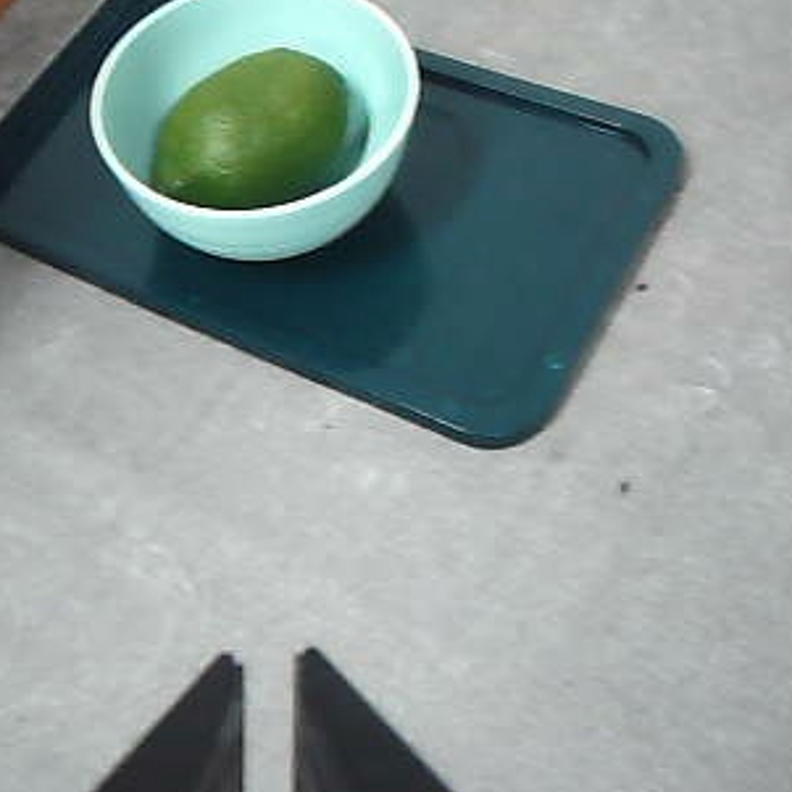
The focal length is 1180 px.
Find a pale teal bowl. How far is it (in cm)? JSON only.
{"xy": [222, 22], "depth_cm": 45.8}
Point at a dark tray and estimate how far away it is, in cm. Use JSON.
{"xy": [456, 311], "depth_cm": 43.9}
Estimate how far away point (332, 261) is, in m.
0.46
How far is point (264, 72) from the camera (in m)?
0.43
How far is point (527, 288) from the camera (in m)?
0.44
